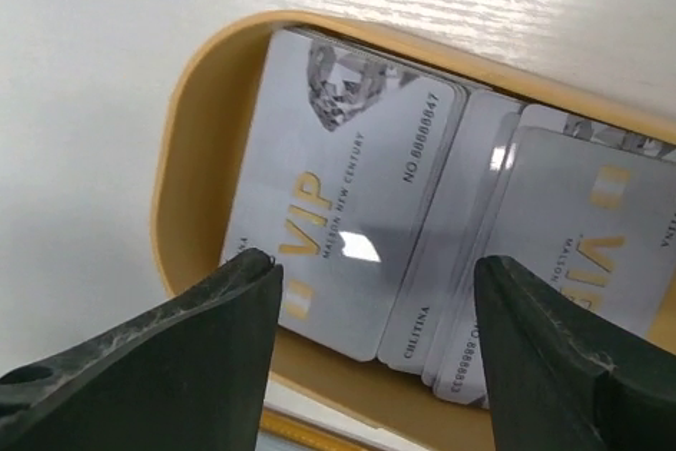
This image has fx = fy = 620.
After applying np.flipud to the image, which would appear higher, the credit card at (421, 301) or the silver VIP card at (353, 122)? The credit card
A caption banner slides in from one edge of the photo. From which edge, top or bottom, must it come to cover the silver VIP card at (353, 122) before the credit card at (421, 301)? Top
